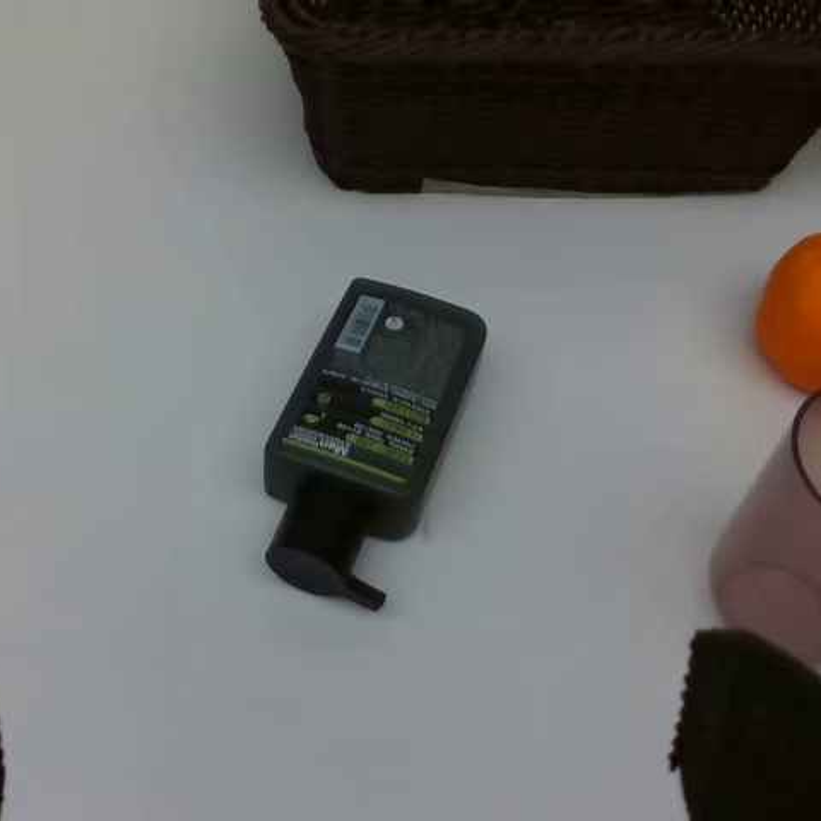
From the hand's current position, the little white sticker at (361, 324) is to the right.
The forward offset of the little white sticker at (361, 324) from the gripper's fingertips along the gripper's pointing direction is 32 cm.
